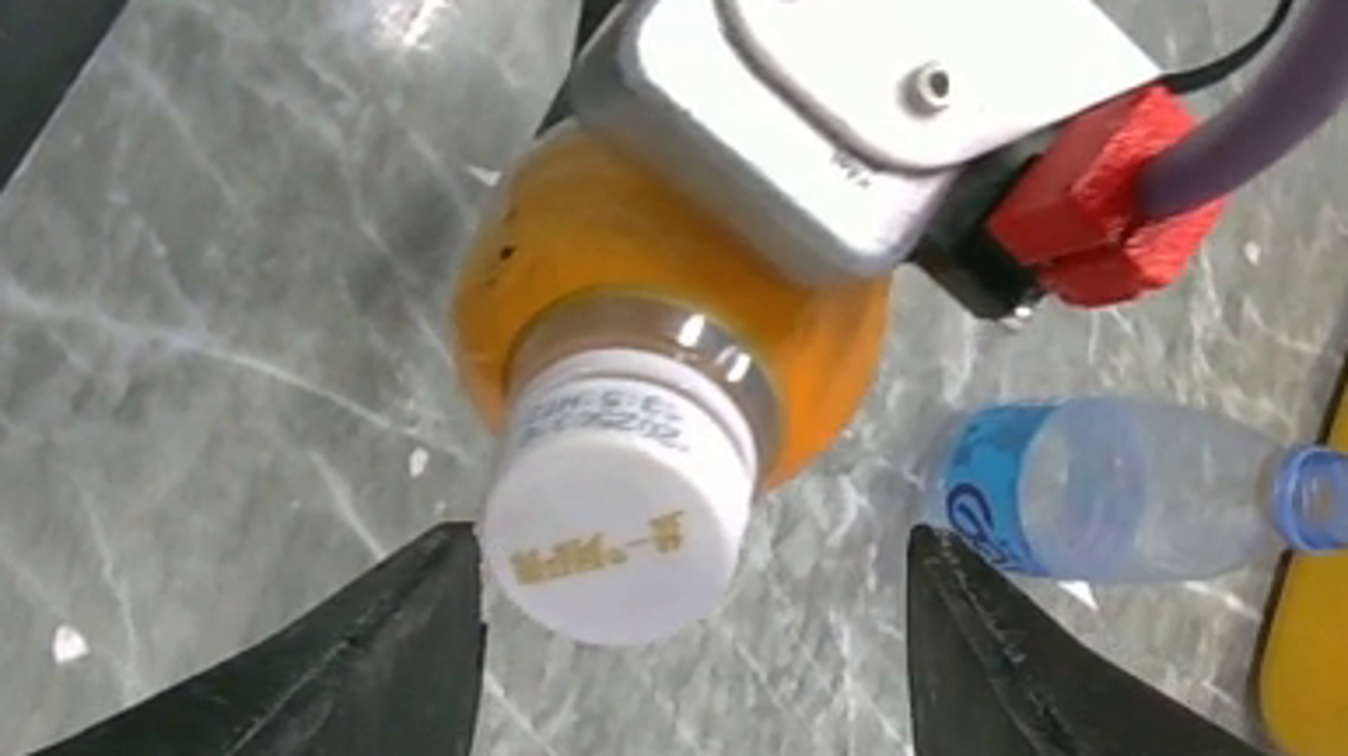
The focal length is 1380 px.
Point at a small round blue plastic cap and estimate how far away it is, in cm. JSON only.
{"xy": [1321, 498], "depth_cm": 40.3}
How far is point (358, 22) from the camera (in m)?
0.397
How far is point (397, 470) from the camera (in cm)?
41.2
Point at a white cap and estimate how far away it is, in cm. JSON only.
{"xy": [621, 498], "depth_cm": 15.1}
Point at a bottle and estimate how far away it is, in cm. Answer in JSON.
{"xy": [1097, 484], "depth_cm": 44.6}
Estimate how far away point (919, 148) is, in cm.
15.2
